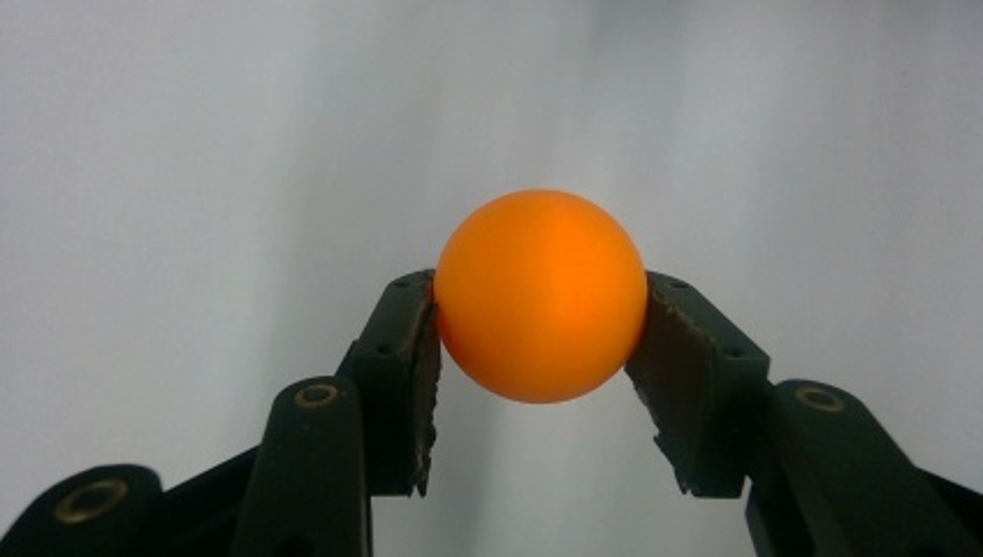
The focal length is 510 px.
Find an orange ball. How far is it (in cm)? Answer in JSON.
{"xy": [541, 286], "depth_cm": 7.4}
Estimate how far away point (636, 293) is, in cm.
8.0
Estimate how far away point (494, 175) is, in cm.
21.9
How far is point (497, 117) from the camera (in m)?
0.221
